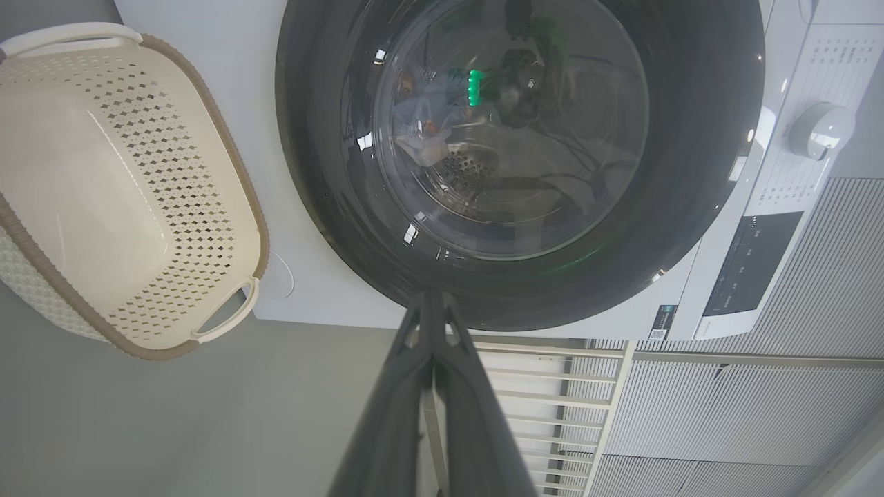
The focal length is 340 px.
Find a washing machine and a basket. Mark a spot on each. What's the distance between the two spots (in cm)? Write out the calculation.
Washing machine: pixel (554, 157), depth ≈ 36.7 cm
Basket: pixel (133, 233), depth ≈ 40.8 cm
Gap across the image ≈ 51.8 cm
Depth gap = 40.8 - 36.7 = 4.1 cm
Distance = √(gap across the image² + depth gap²) = √(51.8² + 4.1²) = 52.0 cm
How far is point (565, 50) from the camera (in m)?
0.32
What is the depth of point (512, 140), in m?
0.37
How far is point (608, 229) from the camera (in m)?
0.37
